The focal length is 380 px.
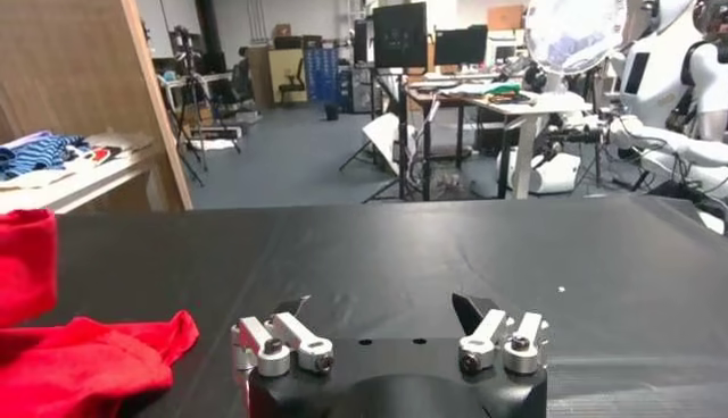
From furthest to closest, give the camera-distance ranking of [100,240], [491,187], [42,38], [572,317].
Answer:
[491,187] → [42,38] → [100,240] → [572,317]

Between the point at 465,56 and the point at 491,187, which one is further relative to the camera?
the point at 465,56

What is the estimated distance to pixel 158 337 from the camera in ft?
1.14

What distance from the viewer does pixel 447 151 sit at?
3.56 m

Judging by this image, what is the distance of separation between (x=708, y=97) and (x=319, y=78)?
6.25m

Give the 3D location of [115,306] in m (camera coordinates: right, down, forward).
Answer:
(-0.281, 0.102, 0.416)

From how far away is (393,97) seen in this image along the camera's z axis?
365.6cm

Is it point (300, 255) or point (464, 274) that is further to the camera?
point (300, 255)

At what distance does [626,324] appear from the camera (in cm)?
34.7

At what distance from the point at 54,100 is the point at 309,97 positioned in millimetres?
5990

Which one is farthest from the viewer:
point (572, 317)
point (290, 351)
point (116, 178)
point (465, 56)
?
point (465, 56)

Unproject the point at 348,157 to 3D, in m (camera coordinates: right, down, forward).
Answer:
(-0.181, -0.588, 3.837)

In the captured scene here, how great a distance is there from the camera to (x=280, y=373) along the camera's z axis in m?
0.14

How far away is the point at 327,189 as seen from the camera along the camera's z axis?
3.03 m

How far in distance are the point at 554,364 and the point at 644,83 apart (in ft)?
5.43

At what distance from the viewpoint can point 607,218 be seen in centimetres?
54.1

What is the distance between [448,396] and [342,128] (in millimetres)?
5163

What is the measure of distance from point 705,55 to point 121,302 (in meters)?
1.84

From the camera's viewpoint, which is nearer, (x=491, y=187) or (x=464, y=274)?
(x=464, y=274)

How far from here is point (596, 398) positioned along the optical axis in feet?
0.91

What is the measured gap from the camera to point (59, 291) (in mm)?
448

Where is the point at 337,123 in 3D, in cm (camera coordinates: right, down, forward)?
(-42.6, -134.1, 548.2)

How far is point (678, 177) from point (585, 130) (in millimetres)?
441
